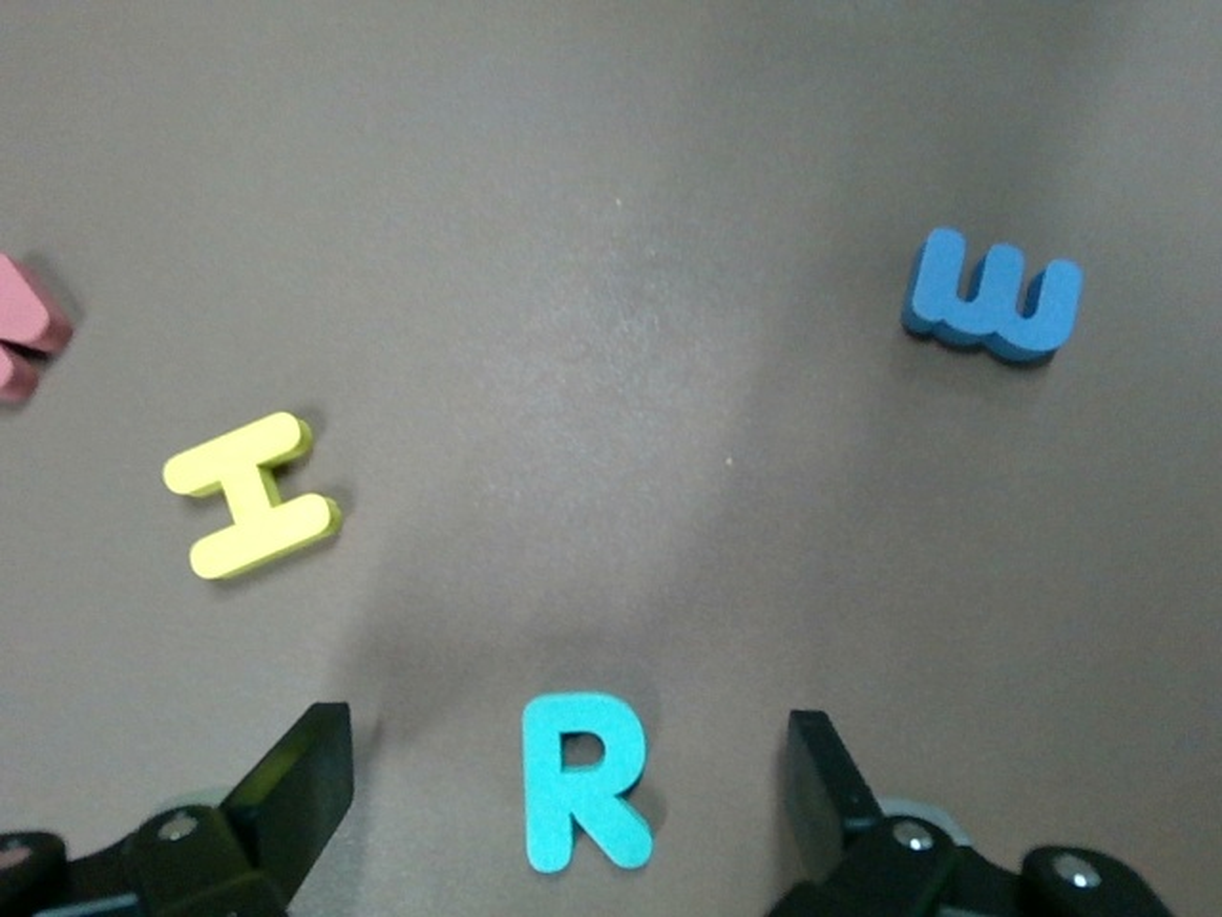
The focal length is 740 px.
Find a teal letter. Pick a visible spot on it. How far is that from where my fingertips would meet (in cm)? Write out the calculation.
Where the fingertips would meet: pixel (570, 746), depth ≈ 16.4 cm
Teal letter: pixel (562, 793), depth ≈ 15.0 cm
Forward = object depth − fingertip depth = 15.0 − 16.4 = -1.4 cm
Right of the fingertips ≈ -0.1 cm
Down from the fingertips ≈ 0.4 cm
Straight-line distance = √(forward² + right² + down²) = √((-1.4)² + (-0.1)² + 0.4²) = 1.5 cm
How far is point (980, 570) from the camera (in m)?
0.164
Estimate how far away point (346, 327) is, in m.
0.178
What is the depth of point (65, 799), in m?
0.157
